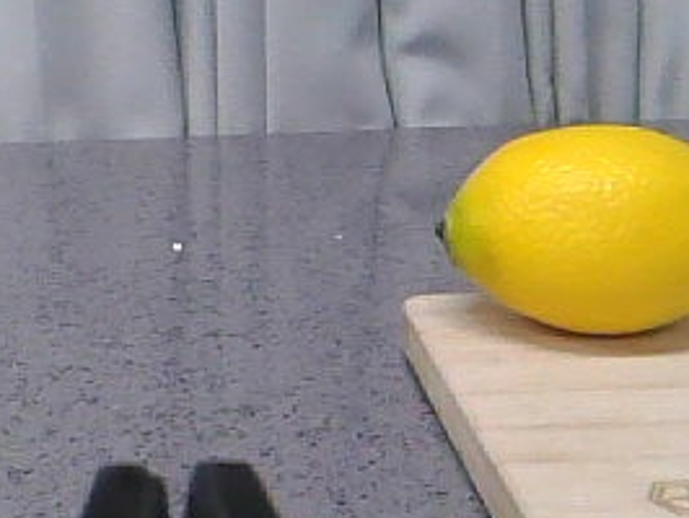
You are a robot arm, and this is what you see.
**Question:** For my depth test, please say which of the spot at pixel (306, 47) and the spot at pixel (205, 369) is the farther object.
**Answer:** The spot at pixel (306, 47).

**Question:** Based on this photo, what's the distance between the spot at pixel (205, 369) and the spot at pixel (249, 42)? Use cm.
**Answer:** Approx. 33.5 centimeters.

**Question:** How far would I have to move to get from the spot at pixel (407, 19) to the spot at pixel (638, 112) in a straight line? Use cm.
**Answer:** Approx. 15.3 centimeters.

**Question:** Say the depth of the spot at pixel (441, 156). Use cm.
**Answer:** Approx. 69.5 centimeters.

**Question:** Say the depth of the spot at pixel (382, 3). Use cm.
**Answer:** Approx. 74.7 centimeters.

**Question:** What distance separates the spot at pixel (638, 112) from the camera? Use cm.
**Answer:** Approx. 79.1 centimeters.

